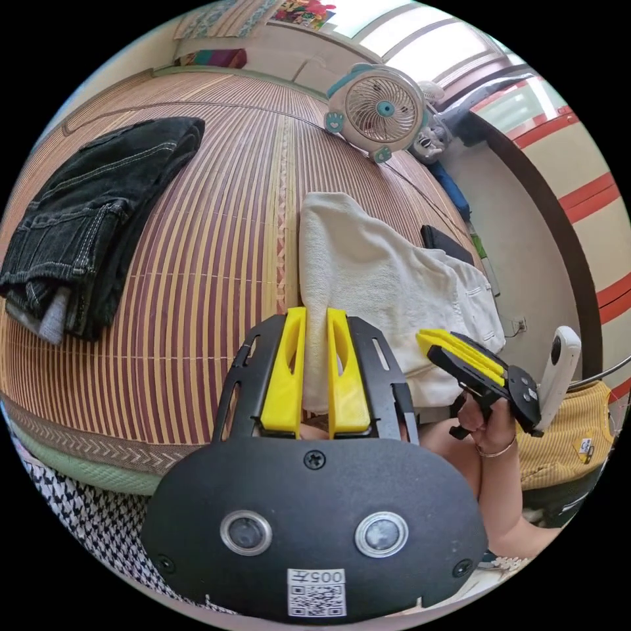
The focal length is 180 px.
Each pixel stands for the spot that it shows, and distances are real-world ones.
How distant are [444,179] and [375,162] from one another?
1.409 metres

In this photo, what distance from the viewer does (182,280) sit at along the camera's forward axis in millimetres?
167

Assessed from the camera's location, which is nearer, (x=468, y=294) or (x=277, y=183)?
(x=277, y=183)

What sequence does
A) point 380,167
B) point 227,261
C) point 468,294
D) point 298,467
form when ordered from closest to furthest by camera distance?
1. point 298,467
2. point 227,261
3. point 468,294
4. point 380,167

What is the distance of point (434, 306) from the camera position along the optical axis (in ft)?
1.140

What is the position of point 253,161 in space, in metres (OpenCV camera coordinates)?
(-0.113, -0.281, 0.245)

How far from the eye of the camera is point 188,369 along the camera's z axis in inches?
6.12

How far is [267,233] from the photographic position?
23.2 cm

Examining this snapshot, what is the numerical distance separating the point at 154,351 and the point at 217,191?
0.223 m

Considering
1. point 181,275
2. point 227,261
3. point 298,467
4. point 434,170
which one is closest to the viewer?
point 298,467

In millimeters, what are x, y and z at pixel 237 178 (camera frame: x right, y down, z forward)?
(-123, -220, 223)

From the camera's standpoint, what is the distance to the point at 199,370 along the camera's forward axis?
161 mm

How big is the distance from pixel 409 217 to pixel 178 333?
2.147 ft

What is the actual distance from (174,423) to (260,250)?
0.224 m

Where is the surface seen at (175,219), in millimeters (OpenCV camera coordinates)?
(-177, -124, 170)

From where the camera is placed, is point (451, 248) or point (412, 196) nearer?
point (451, 248)

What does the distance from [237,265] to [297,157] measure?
308 mm

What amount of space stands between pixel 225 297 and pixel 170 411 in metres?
0.136

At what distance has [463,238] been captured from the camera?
0.919m

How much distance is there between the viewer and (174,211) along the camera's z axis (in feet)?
0.556

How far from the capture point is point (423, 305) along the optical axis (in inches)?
12.91

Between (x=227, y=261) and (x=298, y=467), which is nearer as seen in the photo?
(x=298, y=467)

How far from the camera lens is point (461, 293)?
1.399ft
